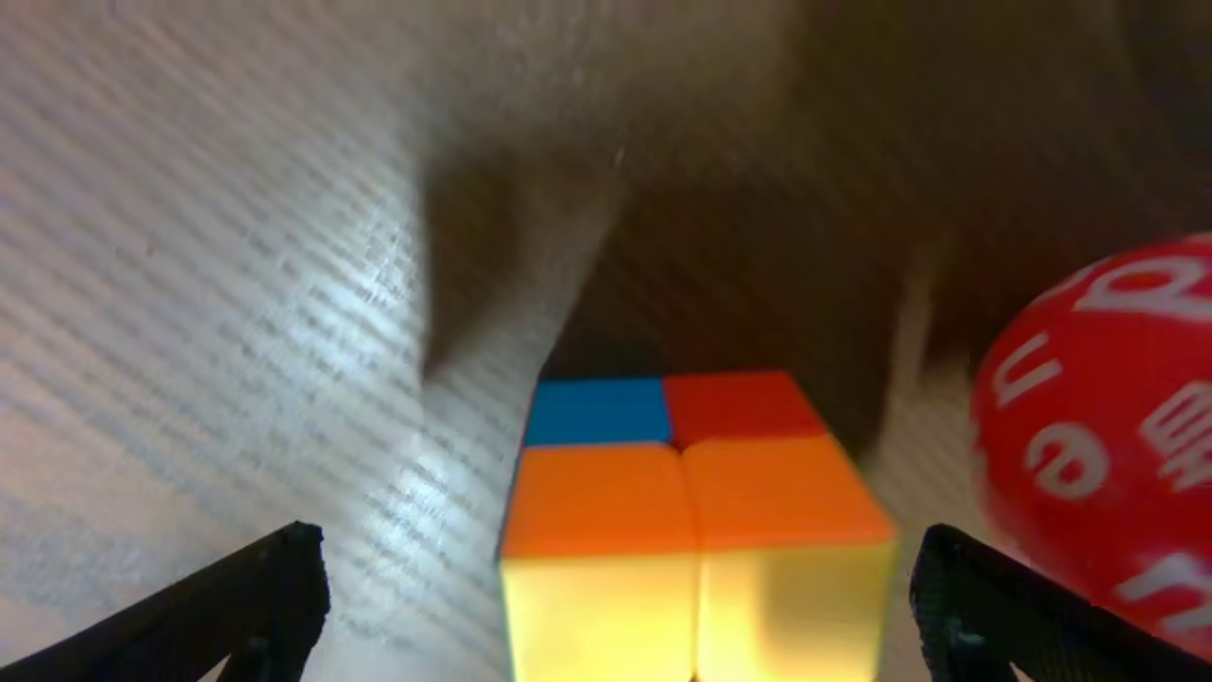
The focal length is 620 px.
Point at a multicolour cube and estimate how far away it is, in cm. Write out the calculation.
Location: (701, 537)
Endpoints: (504, 526), (892, 526)
Size in the image = 892 - 504 = 388 px
Physical size ≈ 4.9 cm
Distance = focal length · physical size / size in the image = 620 · 4.9 / 388 = 7.8 cm
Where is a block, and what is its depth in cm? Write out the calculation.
Location: (798, 537)
Endpoints: (701, 563), (894, 556)
Size in the image = √((894 - 701)² + (563 - 556)²) = 193 px
Physical size ≈ 2.4 cm
Distance = focal length · physical size / size in the image = 620 · 2.4 / 193 = 7.7 cm
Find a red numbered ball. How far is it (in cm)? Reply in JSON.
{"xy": [1091, 398], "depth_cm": 8.0}
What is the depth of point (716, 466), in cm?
8.8
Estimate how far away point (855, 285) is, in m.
0.115
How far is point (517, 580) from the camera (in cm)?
7.6
